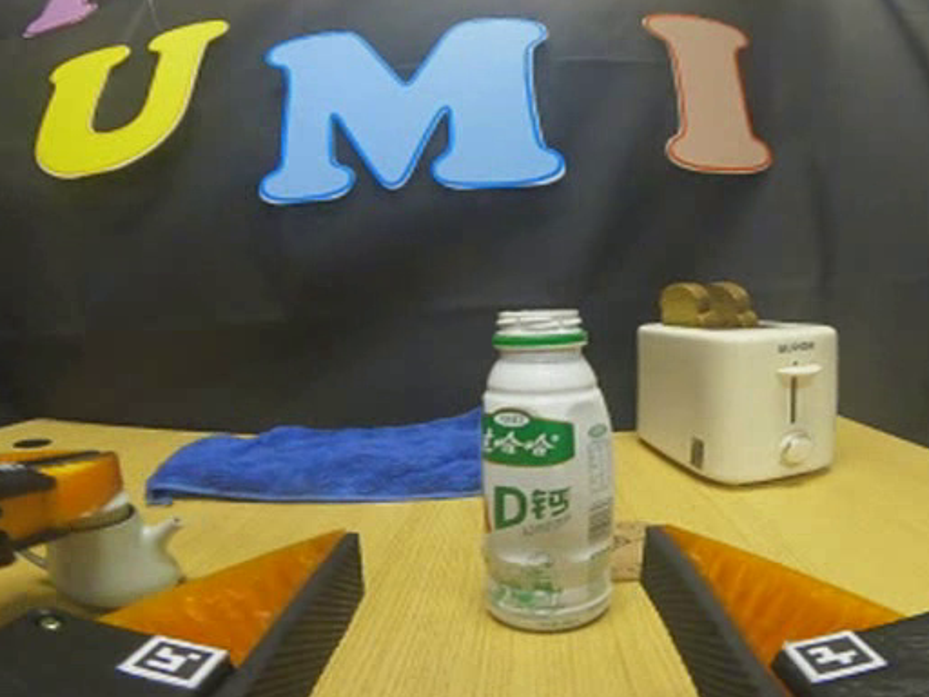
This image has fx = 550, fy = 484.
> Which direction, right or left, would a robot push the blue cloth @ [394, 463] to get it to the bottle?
right
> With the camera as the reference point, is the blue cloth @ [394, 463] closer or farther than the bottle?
farther
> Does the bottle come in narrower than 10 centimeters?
yes
